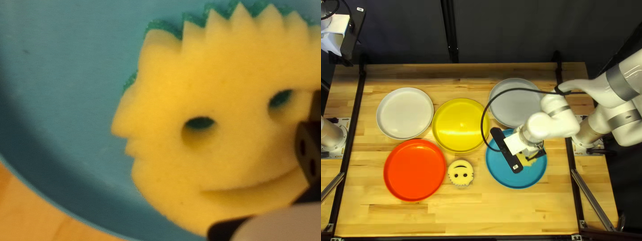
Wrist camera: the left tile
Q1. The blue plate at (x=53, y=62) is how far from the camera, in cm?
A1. The camera is 17.6 centimetres from the blue plate at (x=53, y=62).

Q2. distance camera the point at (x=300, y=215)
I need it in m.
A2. Somewhere near 0.074 metres.

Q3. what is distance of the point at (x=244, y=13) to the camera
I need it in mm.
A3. 137 millimetres.

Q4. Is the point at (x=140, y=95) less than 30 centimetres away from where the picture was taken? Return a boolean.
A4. true

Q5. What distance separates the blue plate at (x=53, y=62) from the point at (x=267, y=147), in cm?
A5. Looks like 10.1 centimetres.

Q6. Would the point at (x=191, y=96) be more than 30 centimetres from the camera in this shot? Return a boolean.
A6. false

